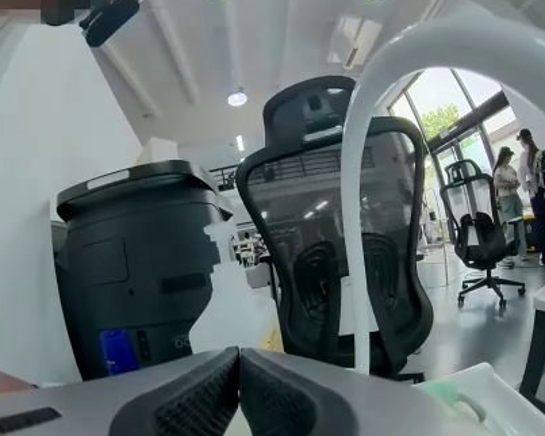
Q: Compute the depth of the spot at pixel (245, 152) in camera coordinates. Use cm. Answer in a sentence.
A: The spot at pixel (245, 152) sits 707.7 cm from the camera.
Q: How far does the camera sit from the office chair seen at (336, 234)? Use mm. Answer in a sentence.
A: The depth of the office chair seen at (336, 234) is 565 mm.
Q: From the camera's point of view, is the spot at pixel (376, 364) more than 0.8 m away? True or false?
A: false
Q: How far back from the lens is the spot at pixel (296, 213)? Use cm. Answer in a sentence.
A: The z-distance from the camera to the spot at pixel (296, 213) is 57.1 cm.
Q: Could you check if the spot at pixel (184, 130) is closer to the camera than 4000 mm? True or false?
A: false
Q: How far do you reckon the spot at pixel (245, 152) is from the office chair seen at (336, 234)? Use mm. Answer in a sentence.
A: Going straight from the spot at pixel (245, 152) to the office chair seen at (336, 234) covers 7011 mm.
